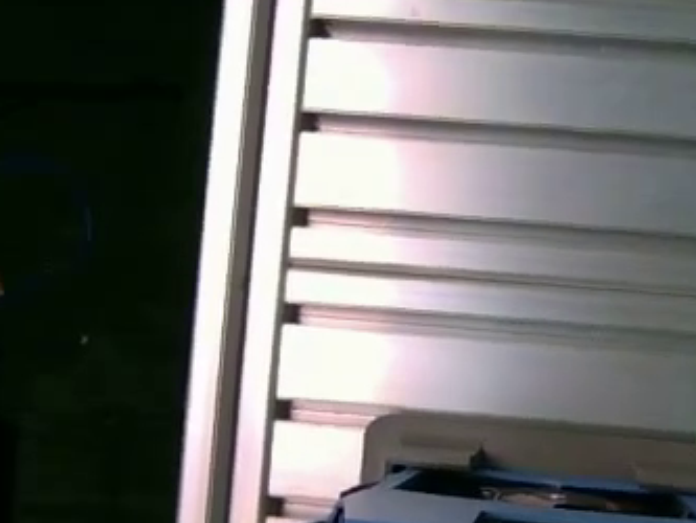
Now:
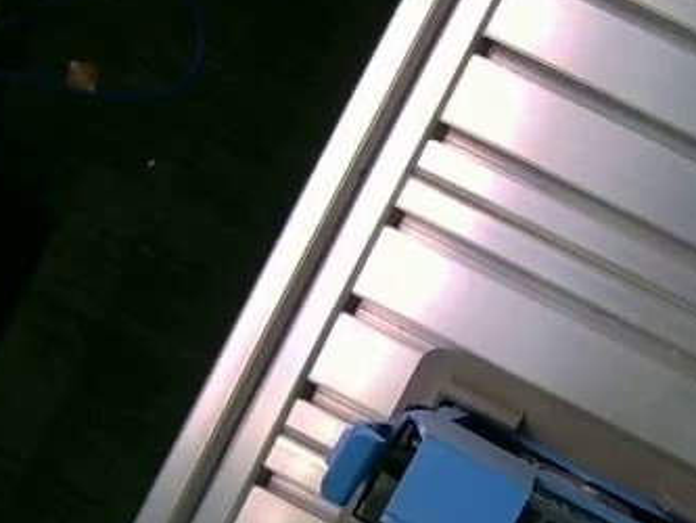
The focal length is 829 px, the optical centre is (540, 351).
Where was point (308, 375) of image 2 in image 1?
[268, 491]
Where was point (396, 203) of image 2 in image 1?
[285, 300]
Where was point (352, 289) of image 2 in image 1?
[276, 396]
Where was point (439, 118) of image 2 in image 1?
[293, 204]
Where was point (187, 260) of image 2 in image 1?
[154, 416]
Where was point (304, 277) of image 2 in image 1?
[228, 402]
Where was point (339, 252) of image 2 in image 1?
[250, 365]
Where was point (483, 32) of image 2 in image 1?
[302, 108]
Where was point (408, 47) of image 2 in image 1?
[238, 150]
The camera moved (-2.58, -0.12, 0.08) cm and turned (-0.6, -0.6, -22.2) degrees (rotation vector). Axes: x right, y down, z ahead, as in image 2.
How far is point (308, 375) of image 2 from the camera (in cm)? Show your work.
Match in image 1: (268, 491)
Lens distortion: small
Without the rotation = (268, 491) rotated by (0.6, 0.6, 22.2) degrees = (247, 371)
Disparity in x = 247 − 308 = -61 px
Pixels from centre = 247 − 540 = -293 px
Depth = (focal length × move right − pixels from centre × move ahead) / disparity = (829 × (-2.58) − (-293) × 0.08) / (-61) = (-2138.82 − (-23.44)) / (-61) = -2115.38 / (-61) = 34.7 cm
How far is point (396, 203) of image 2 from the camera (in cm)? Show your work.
Match in image 1: (285, 300)
Lens distortion: small
Without the rotation = (285, 300) rotated by (0.6, 0.6, 22.2) degrees = (334, 201)
Disparity in x = 334 − 396 = -62 px
Pixels from centre = 334 − 540 = -206 px
Depth = (focal length × move right − pixels from centre × move ahead) / disparity = (829 × (-2.58) − (-206) × 0.08) / (-62) = (-2138.82 − (-16.48)) / (-62) = -2122.34 / (-62) = 34.2 cm
